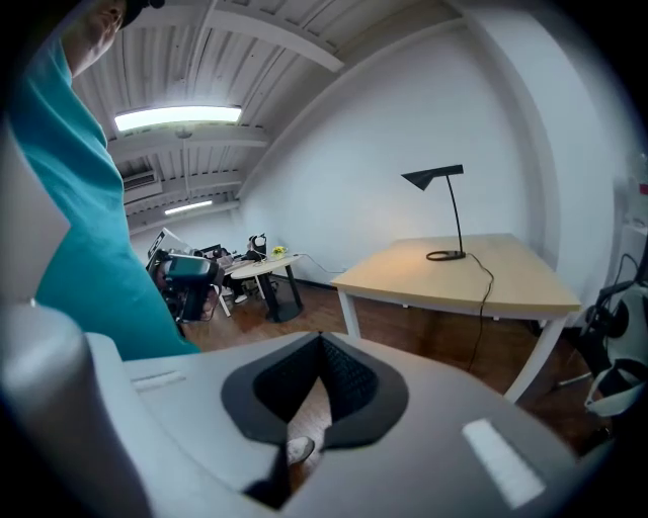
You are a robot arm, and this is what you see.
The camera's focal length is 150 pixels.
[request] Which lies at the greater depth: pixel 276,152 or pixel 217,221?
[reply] pixel 217,221
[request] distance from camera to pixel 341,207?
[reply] 2.08 m
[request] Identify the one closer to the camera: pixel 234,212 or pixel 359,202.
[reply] pixel 359,202
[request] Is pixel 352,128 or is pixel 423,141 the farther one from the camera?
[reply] pixel 352,128
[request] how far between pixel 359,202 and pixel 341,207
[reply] 0.30 m
